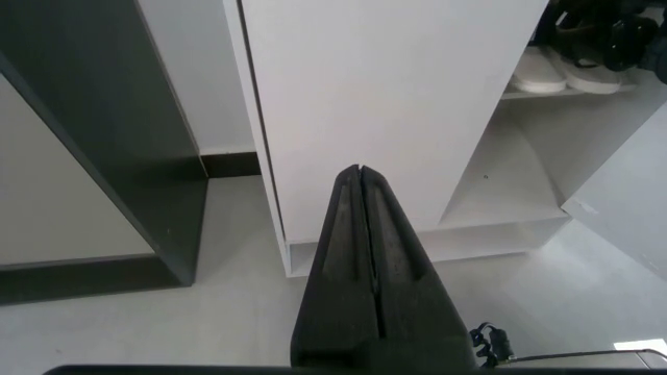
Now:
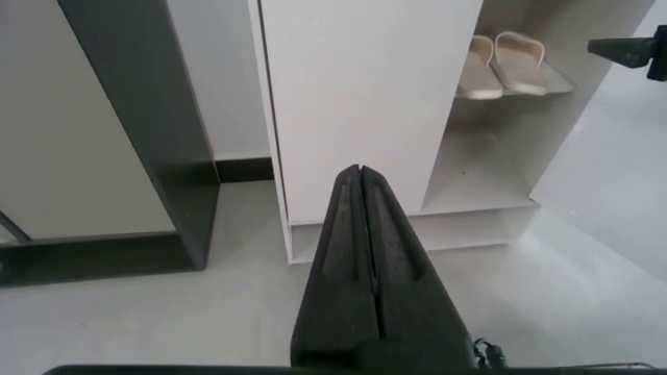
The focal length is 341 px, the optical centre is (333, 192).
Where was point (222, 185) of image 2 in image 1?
[211, 181]
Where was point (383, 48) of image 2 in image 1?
[410, 52]
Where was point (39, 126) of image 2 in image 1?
out of view
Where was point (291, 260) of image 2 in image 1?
[289, 274]
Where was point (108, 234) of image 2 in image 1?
[77, 258]
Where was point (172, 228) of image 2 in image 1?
[148, 250]
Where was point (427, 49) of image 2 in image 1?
[470, 53]
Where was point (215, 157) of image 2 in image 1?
[201, 152]
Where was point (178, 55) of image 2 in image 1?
[147, 38]
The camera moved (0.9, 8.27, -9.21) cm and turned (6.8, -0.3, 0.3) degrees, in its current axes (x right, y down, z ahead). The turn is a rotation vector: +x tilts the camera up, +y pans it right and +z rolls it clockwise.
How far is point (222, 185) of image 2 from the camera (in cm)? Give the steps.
In image 1: (211, 181)
Lens distortion: small
Corrected for the turn = (211, 181) rotated by (-6.8, 0.3, -0.3) degrees = (213, 222)
Parallax in y = 222 - 185 = 37 px
Pixels from centre = 222 - 192 = 30 px
Depth = (focal length · move down - pixels from centre · move ahead) / parallax = (341 · 8.27 - 30 · (-9.21)) / 37 = (2820.07 - (-276.3)) / 37 = 3096.37 / 37 = 83.7 cm
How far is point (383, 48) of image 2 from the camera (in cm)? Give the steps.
In image 1: (410, 52)
Lens distortion: small
Corrected for the turn = (410, 52) rotated by (-6.8, 0.3, -0.3) degrees = (408, 97)
Parallax in y = 97 - 48 = 49 px
Pixels from centre = 97 - 192 = -95 px
Depth = (focal length · move down - pixels from centre · move ahead) / parallax = (341 · 8.27 - (-95) · (-9.21)) / 49 = (2820.07 - 874.95) / 49 = 1945.12 / 49 = 39.7 cm
